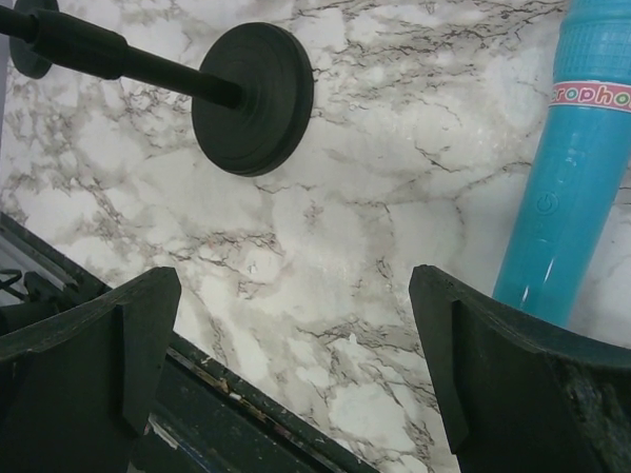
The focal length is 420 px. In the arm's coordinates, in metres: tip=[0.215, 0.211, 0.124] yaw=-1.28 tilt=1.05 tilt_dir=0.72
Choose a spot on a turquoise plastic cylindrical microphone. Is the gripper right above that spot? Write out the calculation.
Turquoise plastic cylindrical microphone: at (596, 110)
Spot straight below the gripper: (412, 260)
Offset right in the image ≈ 0.092 m
Offset up in the image ≈ 0.061 m
Image right, in the arm's axes = (cos(yaw), sin(yaw)) = (cos(-1.28), sin(-1.28)) = (0.287, -0.958)
Image up, in the arm's axes = (-sin(yaw), cos(yaw)) = (0.958, 0.287)
Move = offset right * image right + offset up * image up = 0.092 * (0.287, -0.958) + 0.061 * (0.958, 0.287) = (0.085, -0.071) m
Target = tip + move = (0.215, 0.211) + (0.085, -0.071) = (0.300, 0.140) m
Distance to move = sqrt(0.085^2 + (-0.071)^2) = 0.111 m
Lined up (within 0.02 m)? 0.111 >= 0.02, so no
